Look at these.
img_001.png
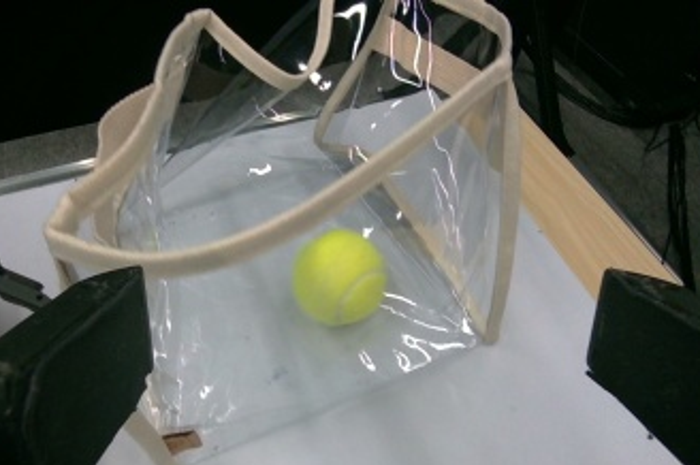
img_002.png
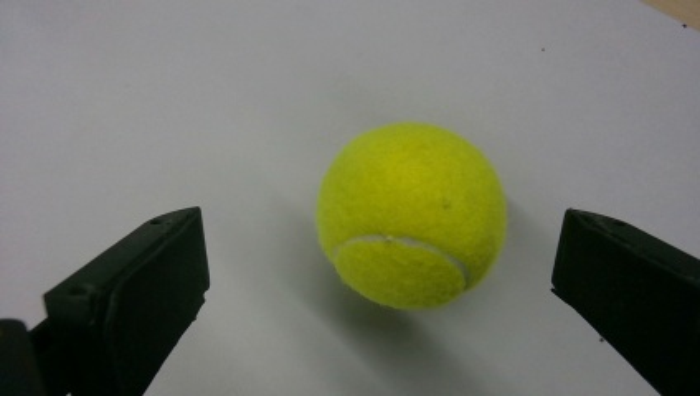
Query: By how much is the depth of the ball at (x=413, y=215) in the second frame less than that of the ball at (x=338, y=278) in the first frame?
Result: 23.3cm
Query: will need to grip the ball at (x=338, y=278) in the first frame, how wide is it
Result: 7.0cm
